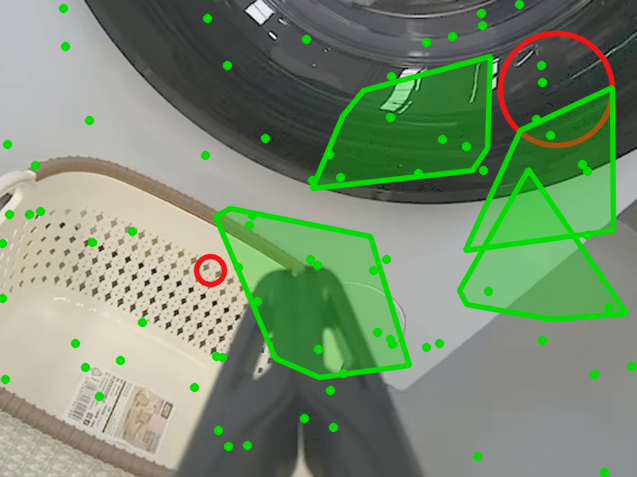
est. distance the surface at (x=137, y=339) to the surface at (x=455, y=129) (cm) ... 34
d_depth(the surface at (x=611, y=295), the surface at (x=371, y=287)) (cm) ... 57
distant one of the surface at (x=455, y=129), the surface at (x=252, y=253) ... surface at (x=252, y=253)
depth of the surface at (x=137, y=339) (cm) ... 60
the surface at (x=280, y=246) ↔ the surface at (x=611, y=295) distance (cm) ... 81
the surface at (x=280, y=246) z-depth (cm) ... 59
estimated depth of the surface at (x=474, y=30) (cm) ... 46
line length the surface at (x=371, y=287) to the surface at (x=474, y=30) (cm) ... 25
